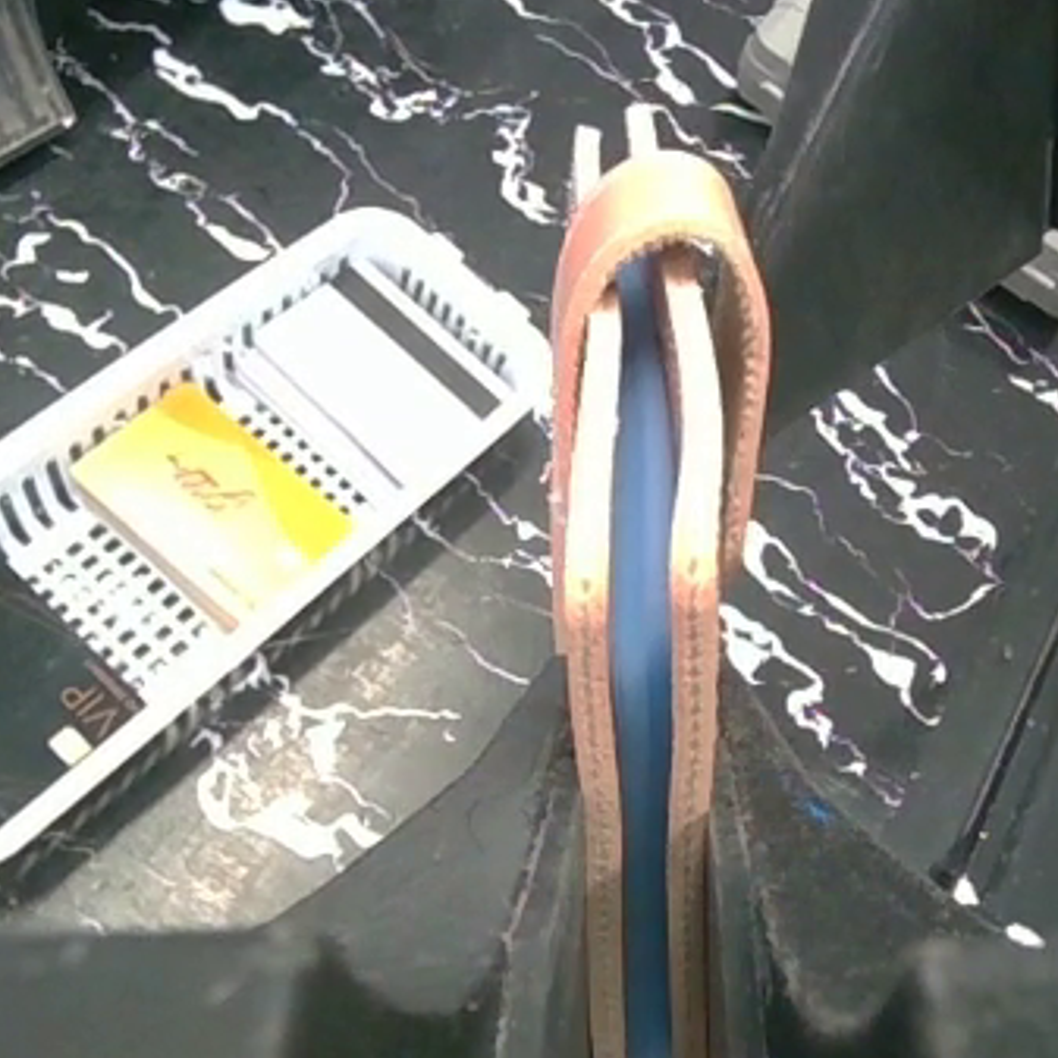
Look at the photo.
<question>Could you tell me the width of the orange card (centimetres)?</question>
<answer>5.7 cm</answer>
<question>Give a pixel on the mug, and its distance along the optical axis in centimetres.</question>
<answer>not in view</answer>
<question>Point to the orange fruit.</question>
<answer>not in this picture</answer>
